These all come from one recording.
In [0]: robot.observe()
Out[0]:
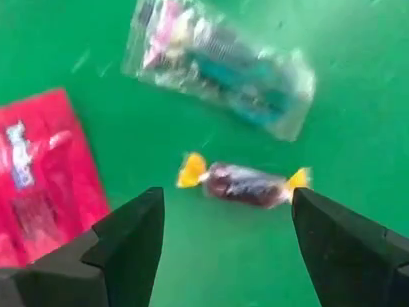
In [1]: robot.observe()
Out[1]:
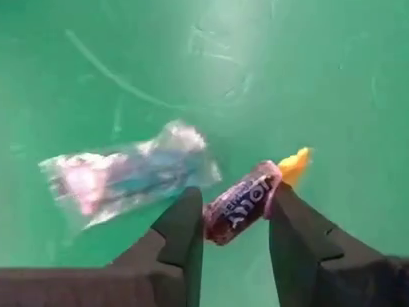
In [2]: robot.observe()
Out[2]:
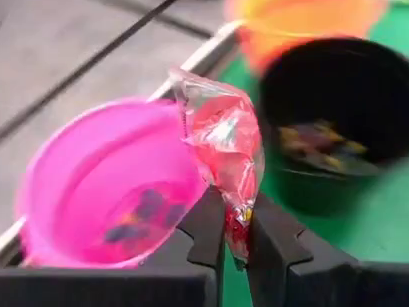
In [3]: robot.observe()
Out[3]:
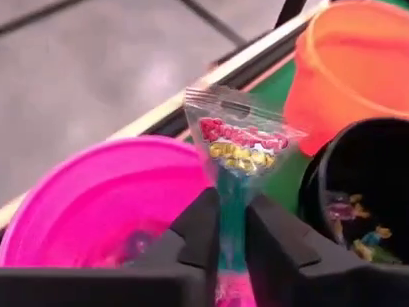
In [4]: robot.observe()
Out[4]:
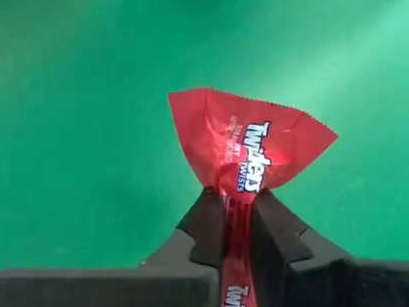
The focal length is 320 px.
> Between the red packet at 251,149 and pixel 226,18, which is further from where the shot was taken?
pixel 226,18
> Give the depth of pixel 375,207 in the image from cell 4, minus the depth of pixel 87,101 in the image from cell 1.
5.2 cm
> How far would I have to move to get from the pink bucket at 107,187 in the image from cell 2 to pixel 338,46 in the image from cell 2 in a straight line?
26.1 cm
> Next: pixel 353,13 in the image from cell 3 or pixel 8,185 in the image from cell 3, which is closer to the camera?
pixel 353,13 in the image from cell 3
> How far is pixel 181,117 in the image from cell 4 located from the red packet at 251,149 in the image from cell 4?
2.4 cm
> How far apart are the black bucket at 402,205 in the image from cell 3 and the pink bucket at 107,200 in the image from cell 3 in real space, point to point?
26.4 cm
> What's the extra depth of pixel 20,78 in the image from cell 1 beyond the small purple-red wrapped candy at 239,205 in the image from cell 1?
6.3 cm
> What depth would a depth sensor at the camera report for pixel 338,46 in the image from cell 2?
29.8 cm
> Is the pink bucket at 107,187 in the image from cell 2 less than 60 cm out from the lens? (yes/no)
yes
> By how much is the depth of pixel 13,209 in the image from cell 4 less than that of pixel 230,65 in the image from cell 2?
28.2 cm
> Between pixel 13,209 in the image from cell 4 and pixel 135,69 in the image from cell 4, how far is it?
10.9 cm
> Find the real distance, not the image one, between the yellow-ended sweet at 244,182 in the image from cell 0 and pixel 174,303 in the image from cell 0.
6.7 cm
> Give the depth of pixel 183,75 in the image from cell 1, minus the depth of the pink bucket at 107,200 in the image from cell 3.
-8.9 cm
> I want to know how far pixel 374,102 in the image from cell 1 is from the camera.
16.4 cm
